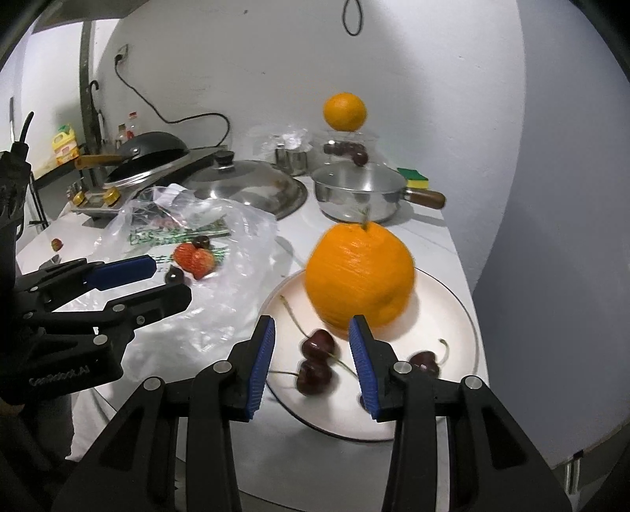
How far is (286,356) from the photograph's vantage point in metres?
0.184

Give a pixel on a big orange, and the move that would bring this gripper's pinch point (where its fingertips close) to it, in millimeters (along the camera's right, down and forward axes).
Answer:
(360, 276), offset (32, -24, 30)

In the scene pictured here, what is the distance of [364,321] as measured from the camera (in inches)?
4.42

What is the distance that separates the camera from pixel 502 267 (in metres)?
0.381

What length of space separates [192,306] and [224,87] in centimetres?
68.9

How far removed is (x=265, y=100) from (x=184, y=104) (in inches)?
12.75

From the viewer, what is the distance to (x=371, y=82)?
0.489 meters

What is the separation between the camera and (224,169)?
1.437ft

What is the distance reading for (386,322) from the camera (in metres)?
0.171

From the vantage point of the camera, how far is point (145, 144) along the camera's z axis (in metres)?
0.515

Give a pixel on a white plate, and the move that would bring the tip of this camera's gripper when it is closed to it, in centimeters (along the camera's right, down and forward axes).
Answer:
(453, 315), offset (12.9, 1.7, 6.2)

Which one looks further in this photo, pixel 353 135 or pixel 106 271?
pixel 353 135

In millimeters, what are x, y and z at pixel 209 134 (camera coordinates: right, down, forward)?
(-342, -412, 687)

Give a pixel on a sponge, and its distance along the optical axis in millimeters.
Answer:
(414, 177), 530 millimeters

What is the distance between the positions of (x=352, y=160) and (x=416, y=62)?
387 millimetres

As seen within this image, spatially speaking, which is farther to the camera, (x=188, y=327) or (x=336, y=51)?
(x=336, y=51)

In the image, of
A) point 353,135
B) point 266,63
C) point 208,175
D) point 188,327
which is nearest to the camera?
point 188,327

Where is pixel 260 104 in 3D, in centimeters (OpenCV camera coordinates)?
(-14.9, -44.9, 59.7)

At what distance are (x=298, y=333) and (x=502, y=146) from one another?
27.52 inches

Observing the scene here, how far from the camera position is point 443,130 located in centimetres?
50.2
